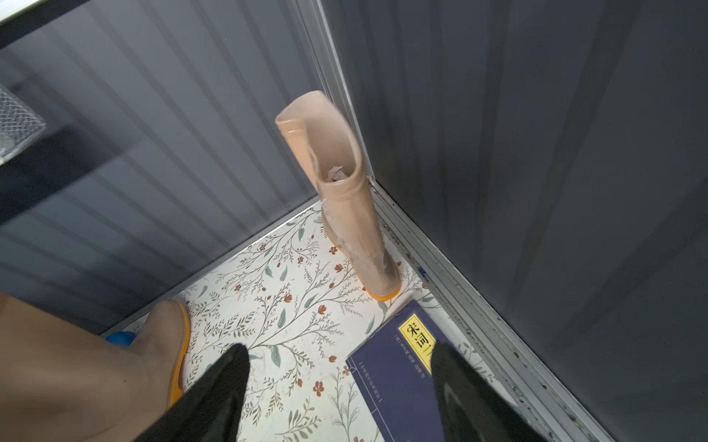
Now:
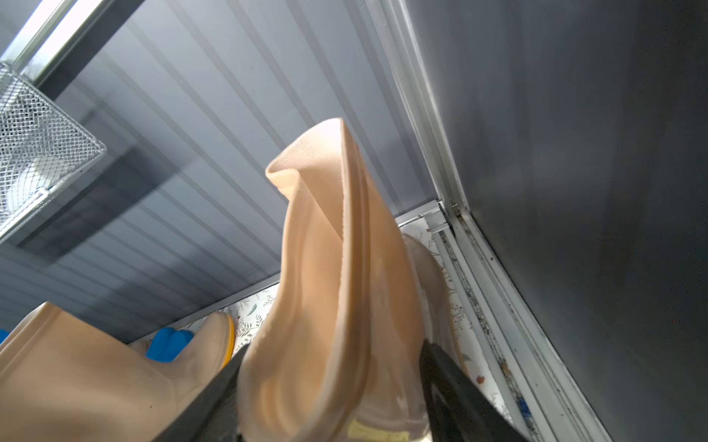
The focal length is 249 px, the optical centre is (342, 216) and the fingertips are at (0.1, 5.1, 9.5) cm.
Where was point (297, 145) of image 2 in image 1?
[296, 104]
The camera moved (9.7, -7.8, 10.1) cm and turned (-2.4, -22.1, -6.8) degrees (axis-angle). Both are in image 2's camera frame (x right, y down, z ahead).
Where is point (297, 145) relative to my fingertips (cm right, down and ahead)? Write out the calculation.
Match in image 1: (296, 104)
Lens distortion: small
Corrected for the turn = (296, 104) rotated by (2.4, 22.1, 6.8) degrees = (408, 90)
Disparity in x = 408 - 297 = 111 px
Pixels from centre = 408 - 342 = 66 px
Depth = (focal length * move right - pixels from centre * move ahead) / disparity = (249 * 9.7 - 66 * 10.1) / 111 = (2415.3 - 666.6) / 111 = 1748.7 / 111 = 15.8 cm
Right of the camera ~ -2.9 cm
Down from the camera ~ -4.2 cm
Offset = (right, down, depth) - fingertips = (-2.9, -4.2, 15.8) - (0.1, 5.1, 9.5) = (-3.0, -9.3, 6.3) cm
Between the fingers? no
